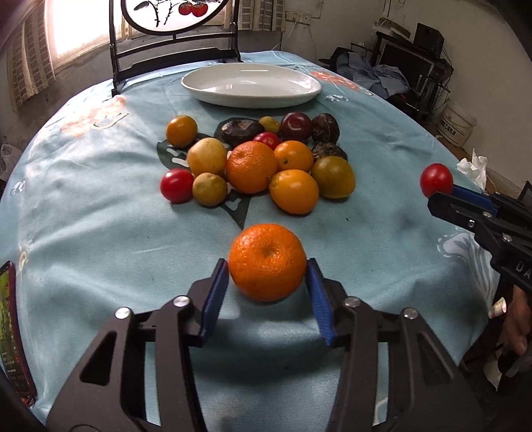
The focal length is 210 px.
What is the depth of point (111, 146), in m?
0.210
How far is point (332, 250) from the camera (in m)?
0.149
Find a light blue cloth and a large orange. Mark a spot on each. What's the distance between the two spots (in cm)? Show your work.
Light blue cloth: pixel (93, 239), depth ≈ 13.0 cm
Large orange: pixel (266, 255), depth ≈ 10.5 cm
Gap across the image ≈ 15.2 cm
Depth gap = 13.0 − 10.5 = 2.5 cm
Straight-line distance = √(gap across the image² + depth gap²) = √(15.2² + 2.5²) = 15.4 cm
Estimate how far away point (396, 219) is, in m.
0.171
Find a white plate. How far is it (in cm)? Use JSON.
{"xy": [229, 84], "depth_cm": 35.1}
